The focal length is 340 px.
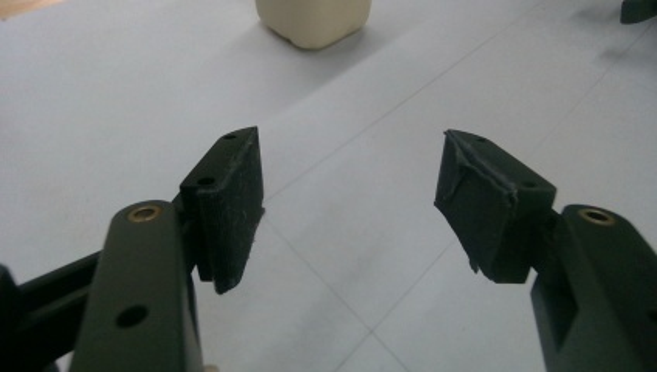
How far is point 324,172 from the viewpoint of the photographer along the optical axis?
21.5cm

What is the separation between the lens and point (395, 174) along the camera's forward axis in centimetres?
21.5

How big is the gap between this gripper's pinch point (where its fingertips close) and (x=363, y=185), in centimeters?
10.4

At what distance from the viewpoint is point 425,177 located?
21.5 centimetres

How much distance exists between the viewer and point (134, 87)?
0.823 ft

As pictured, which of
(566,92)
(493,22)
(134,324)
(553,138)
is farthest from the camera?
(493,22)

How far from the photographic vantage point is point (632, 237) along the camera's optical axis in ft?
0.225

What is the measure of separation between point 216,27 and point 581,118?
1.014ft

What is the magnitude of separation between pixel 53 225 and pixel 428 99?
0.839 ft

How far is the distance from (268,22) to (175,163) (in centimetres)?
14.8

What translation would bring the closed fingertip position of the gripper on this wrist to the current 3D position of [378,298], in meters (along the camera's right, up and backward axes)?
(0.021, -0.062, -0.064)

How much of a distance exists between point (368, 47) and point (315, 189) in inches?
6.04

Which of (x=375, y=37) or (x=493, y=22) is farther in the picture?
(x=493, y=22)

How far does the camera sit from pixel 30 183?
7.90 inches

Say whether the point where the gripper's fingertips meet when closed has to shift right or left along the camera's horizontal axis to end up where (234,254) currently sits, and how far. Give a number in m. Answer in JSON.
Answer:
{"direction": "left", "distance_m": 0.029}

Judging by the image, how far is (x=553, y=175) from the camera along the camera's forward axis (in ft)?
0.725

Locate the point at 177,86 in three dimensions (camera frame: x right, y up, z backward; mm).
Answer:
(-115, 76, -254)

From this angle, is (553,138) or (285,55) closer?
(553,138)

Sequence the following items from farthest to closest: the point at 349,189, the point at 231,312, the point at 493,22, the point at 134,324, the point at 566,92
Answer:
the point at 493,22
the point at 566,92
the point at 349,189
the point at 231,312
the point at 134,324

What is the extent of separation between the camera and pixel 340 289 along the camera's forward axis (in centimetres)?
17.4

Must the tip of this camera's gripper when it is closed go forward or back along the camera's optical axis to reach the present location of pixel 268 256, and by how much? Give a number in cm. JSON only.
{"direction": "forward", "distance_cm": 7.5}

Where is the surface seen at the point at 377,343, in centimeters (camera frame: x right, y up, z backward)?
(2.3, -7.5, -16.0)

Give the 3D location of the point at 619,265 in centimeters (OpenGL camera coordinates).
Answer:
(5.4, -1.5, -6.2)

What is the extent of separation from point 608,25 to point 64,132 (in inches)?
18.88

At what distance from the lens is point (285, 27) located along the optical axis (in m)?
0.267

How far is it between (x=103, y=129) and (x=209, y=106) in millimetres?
72

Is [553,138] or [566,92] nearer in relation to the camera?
[553,138]
